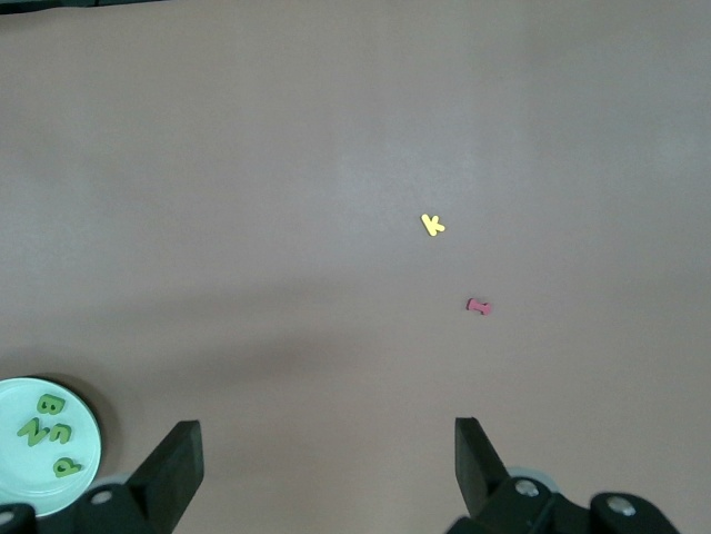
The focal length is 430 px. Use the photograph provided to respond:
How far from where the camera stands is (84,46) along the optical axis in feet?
1.885

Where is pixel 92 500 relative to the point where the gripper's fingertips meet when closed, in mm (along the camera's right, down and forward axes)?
(-52, -5, -63)

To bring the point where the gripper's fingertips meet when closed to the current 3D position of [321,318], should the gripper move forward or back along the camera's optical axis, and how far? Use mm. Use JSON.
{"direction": "forward", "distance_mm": 458}

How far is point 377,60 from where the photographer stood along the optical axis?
59.5cm

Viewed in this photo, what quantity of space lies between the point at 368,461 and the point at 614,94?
2.127 feet

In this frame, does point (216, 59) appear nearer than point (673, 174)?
Yes

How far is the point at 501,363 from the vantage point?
641mm

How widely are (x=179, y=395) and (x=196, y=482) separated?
1.752 ft

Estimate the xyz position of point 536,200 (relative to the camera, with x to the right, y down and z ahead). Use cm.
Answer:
(25.9, -9.9, 62.3)

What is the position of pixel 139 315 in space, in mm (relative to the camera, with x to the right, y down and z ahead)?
(-311, 66, 609)

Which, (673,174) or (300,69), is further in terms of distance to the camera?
(673,174)

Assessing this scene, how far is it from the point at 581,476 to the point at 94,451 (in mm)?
726

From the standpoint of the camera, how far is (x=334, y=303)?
621 millimetres

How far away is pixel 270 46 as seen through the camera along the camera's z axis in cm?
58.6

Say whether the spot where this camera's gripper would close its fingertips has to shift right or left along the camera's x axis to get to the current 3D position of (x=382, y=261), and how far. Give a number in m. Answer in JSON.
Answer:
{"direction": "right", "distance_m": 0.047}

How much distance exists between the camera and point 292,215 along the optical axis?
1.992 ft

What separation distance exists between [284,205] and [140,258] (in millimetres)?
217

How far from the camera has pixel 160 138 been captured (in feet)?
1.935

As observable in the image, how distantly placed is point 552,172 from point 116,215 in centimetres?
62.4

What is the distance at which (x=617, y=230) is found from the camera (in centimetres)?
63.3

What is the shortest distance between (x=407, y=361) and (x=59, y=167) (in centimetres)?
55.9

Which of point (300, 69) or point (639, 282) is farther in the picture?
point (639, 282)

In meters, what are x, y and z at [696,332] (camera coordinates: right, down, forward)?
(0.519, 0.097, 0.653)

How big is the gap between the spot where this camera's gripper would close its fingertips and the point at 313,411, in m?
0.496

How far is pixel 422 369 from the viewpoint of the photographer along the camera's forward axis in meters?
0.636
